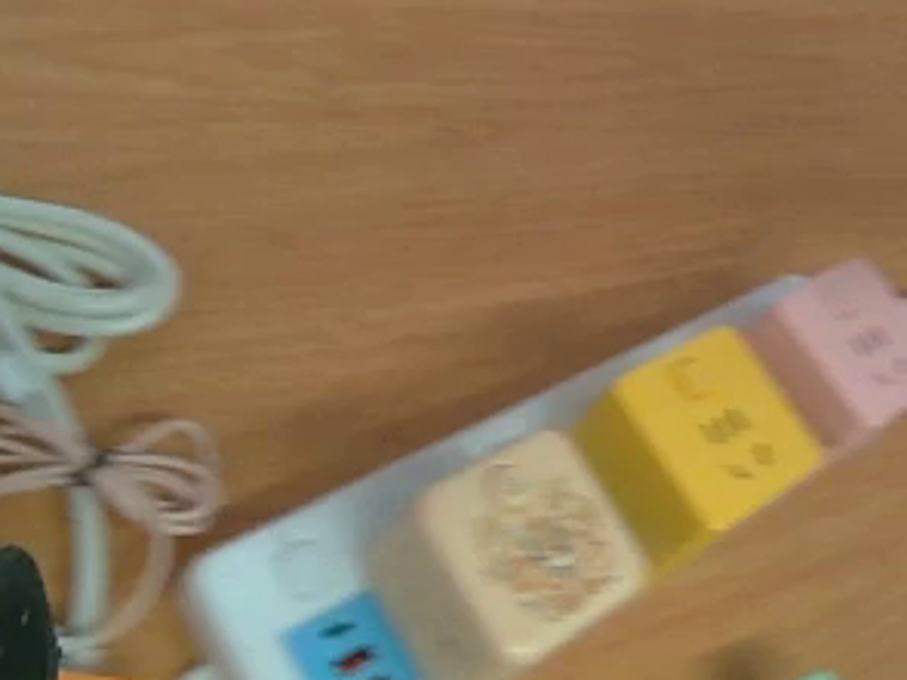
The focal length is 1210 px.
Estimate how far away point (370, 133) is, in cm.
52.3
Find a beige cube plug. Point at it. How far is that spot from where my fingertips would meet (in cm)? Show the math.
Where the fingertips would meet: at (610, 614), depth ≈ 9.5 cm
Beige cube plug: at (511, 552), depth ≈ 33.7 cm
Ahead = object depth − fingertip depth = 33.7 − 9.5 = 24.2 cm
Right of the fingertips ≈ -2.6 cm
Down from the fingertips ≈ 6.8 cm
Total distance = √(ahead² + right² + down²) = √(24.2² + (-2.6)² + 6.8²) = 25.3 cm
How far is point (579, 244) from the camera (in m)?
0.540
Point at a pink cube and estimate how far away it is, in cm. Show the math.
Location: (840, 343)
Edge pixels: (801, 291), (895, 416)
Span in pixels = √((895 − 801)² + (416 − 291)²) = 156 px
True span ≈ 5.7 cm
Distance from the camera = focal length × true span ÷ span in pixels = 1210 × 5.7 ÷ 156 = 44.2 cm
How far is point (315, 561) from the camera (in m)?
0.370
